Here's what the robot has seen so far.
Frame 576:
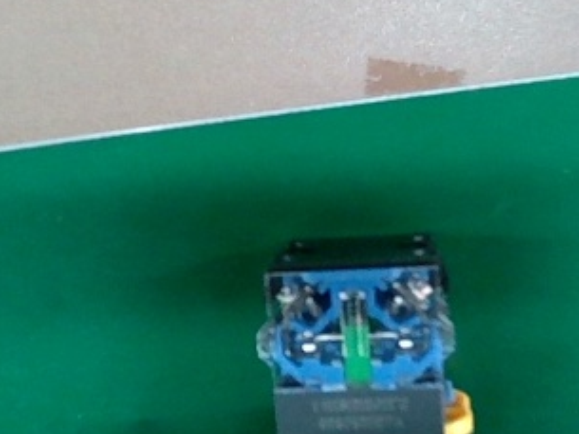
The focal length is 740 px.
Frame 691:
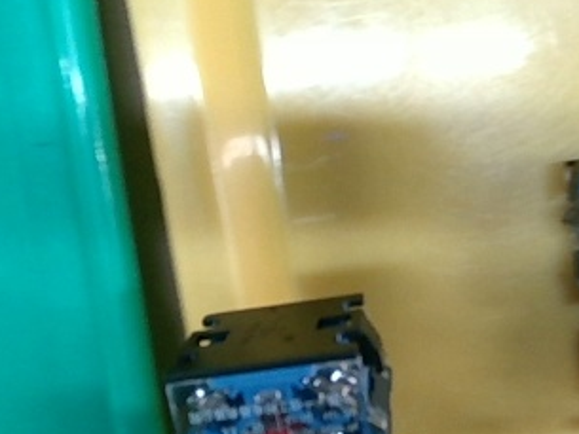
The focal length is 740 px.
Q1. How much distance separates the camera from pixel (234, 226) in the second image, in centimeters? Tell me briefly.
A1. Somewhere near 17.6cm.

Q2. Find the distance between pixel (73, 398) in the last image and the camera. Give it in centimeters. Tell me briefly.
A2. Looks like 21.2cm.

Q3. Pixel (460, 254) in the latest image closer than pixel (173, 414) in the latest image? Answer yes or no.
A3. no

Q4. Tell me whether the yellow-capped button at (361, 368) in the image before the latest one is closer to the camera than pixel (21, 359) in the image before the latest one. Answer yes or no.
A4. yes

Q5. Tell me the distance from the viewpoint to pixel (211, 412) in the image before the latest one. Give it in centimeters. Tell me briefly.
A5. It's 16.9cm away.

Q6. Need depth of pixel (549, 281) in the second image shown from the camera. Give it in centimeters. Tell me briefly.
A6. Its depth is about 19.7cm.

